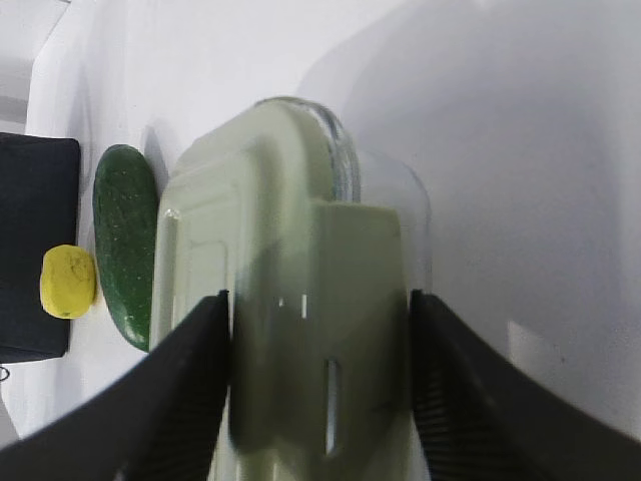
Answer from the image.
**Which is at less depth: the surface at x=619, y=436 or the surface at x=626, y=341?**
the surface at x=619, y=436

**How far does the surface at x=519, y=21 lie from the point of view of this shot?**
14cm

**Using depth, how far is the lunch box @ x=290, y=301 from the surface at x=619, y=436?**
6cm

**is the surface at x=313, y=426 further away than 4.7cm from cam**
yes

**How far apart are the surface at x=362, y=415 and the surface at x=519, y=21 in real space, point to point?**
11cm

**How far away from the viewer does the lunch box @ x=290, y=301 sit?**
10cm

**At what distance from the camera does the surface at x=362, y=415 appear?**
10cm

